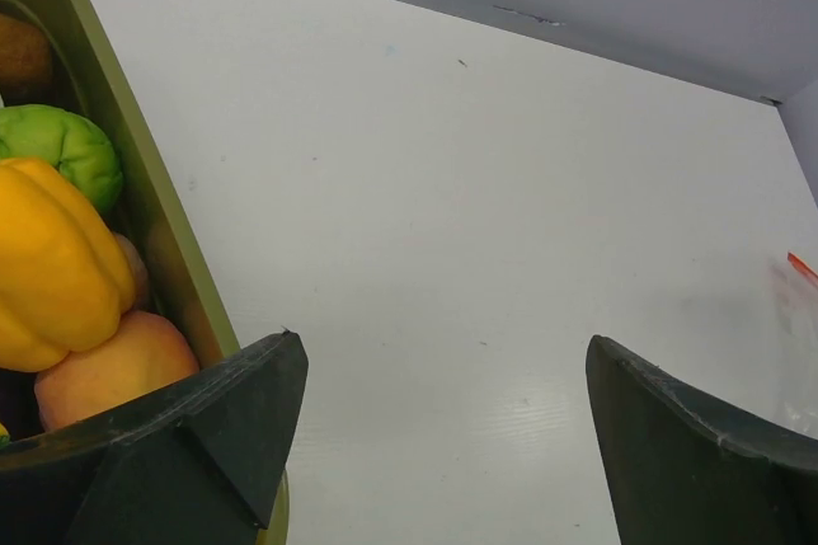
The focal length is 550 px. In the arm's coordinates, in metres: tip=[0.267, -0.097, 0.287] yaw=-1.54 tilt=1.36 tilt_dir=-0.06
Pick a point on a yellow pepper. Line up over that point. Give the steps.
Yellow pepper: pixel (24, 286)
Going straight down, the gripper lands at: (290, 468)
Gap right in the picture ≈ -0.131 m
Gap up in the picture ≈ 0.038 m
Picture right, in the arm's axes = (cos(yaw), sin(yaw)) = (cos(-1.54), sin(-1.54)) = (0.031, -1.000)
Picture up, in the arm's axes = (-sin(yaw), cos(yaw)) = (1.000, 0.031)
Move = gap right × picture right + gap up × picture up = -0.131 × (0.031, -1.000) + 0.038 × (1.000, 0.031) = (0.034, 0.132) m
Goal = tip + move = (0.267, -0.097) + (0.034, 0.132) = (0.301, 0.035) m
Length of the move = √(0.034² + 0.132²) = 0.136 m
Lined up to begin with (within 0.02 m)? 0.136 ≥ 0.02, so no
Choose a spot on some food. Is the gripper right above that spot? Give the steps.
Food: pixel (141, 360)
Going straight down, the gripper lands at: (290, 468)
Gap right in the picture ≈ -0.090 m
Gap up in the picture ≈ 0.027 m
Picture right, in the arm's axes = (cos(yaw), sin(yaw)) = (cos(-1.54), sin(-1.54)) = (0.031, -1.000)
Picture up, in the arm's axes = (-sin(yaw), cos(yaw)) = (1.000, 0.031)
Move = gap right × picture right + gap up × picture up = -0.090 × (0.031, -1.000) + 0.027 × (1.000, 0.031) = (0.024, 0.091) m
Goal = tip + move = (0.267, -0.097) + (0.024, 0.091) = (0.291, -0.006) m
Length of the move = √(0.024² + 0.091²) = 0.094 m
Lined up (within 0.02 m)? 0.094 ≥ 0.02, so no
